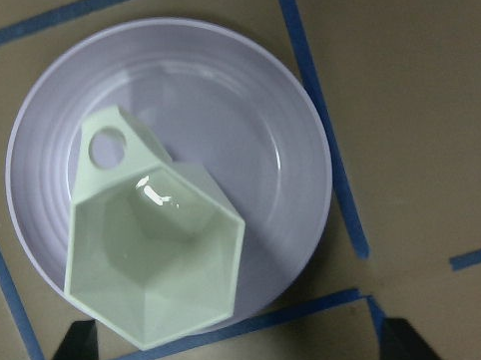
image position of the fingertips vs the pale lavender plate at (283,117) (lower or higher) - lower
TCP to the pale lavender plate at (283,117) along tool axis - 13 centimeters
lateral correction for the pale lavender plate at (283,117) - right
